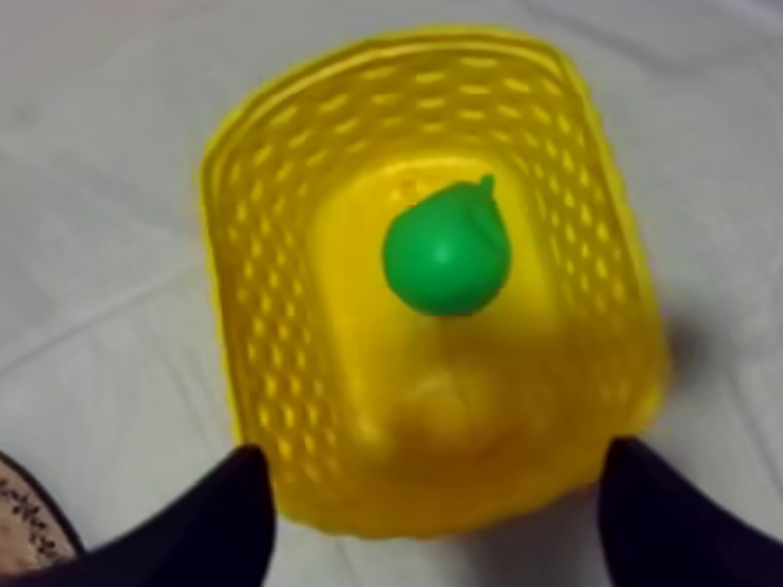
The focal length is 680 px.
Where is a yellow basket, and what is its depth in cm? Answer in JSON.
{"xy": [252, 191], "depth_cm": 31.5}
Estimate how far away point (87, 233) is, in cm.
39.3
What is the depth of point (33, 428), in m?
0.37
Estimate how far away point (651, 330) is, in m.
0.25
